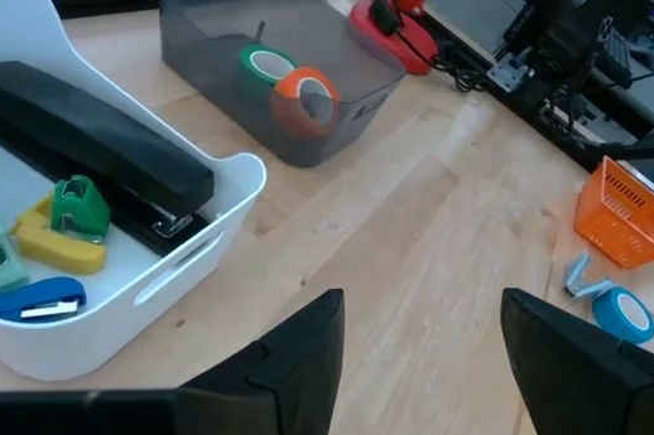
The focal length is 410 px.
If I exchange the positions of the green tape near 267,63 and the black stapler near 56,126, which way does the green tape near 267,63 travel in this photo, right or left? left
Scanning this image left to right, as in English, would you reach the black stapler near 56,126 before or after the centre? before
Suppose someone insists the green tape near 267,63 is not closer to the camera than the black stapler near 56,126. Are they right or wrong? right
